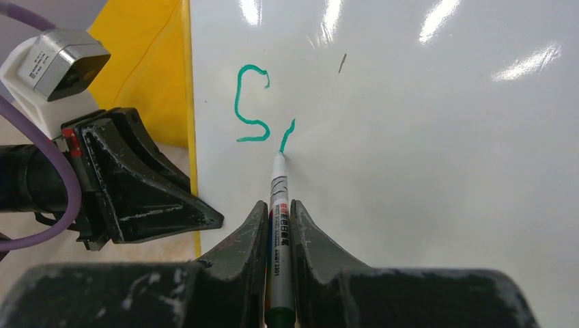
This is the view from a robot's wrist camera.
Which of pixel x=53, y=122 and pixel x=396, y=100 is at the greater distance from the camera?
Probably pixel x=53, y=122.
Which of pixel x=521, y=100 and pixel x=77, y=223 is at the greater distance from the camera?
Probably pixel x=77, y=223.
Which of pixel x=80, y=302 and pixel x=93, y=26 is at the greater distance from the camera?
Probably pixel x=93, y=26.
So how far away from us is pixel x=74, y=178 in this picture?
Maybe 18.7 centimetres.
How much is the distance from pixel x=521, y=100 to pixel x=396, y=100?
That's roughly 6.1 centimetres.
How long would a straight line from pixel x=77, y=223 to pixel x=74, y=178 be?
Just about 5.0 centimetres.
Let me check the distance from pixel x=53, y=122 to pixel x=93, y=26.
Looks like 33.6 centimetres.
